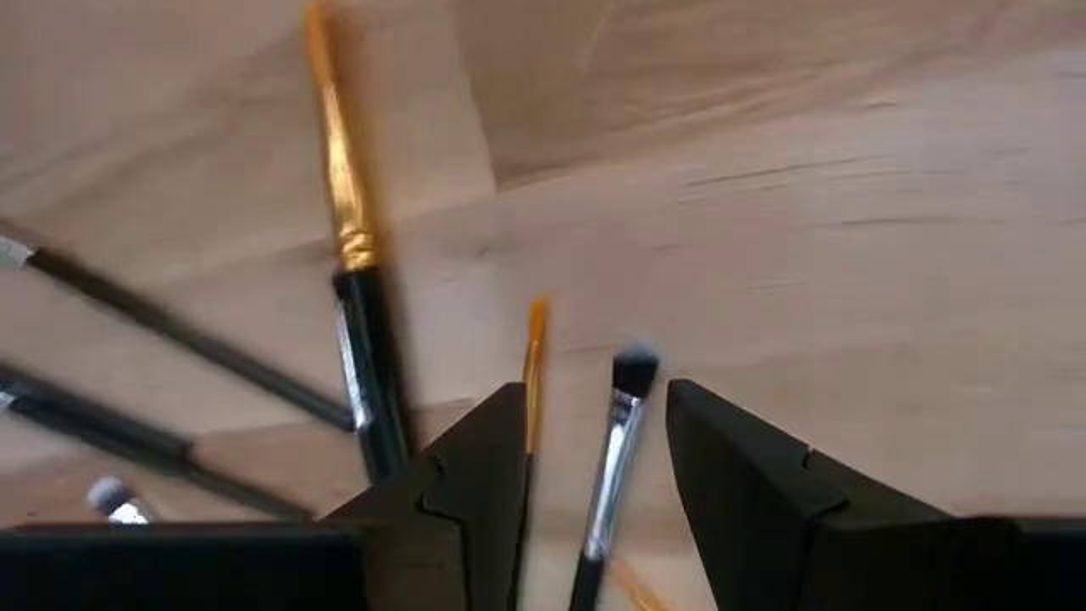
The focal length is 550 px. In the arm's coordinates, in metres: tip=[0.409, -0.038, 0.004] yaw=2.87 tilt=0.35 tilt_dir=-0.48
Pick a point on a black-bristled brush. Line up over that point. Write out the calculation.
Black-bristled brush: at (615, 445)
Spot straight below the gripper: (618, 379)
Gap right in the image ≈ 0.000 m
Gap up in the image ≈ -0.016 m
Image right, in the arm's axes = (cos(yaw), sin(yaw)) = (cos(2.87), sin(2.87)) = (-0.963, 0.268)
Image up, in the arm's axes = (-sin(yaw), cos(yaw)) = (-0.268, -0.963)
Move = gap right · image right + gap up · image up = 0.000 · (-0.963, 0.268) + (-0.016) · (-0.268, -0.963) = (0.004, 0.015) m
Goal = tip + move = (0.409, -0.038) + (0.004, 0.015) = (0.413, -0.023) m
Length of the move = √(0.004² + 0.015²) = 0.016 m
Already lined up (within 0.02 m)? 0.016 < 0.02, so yes
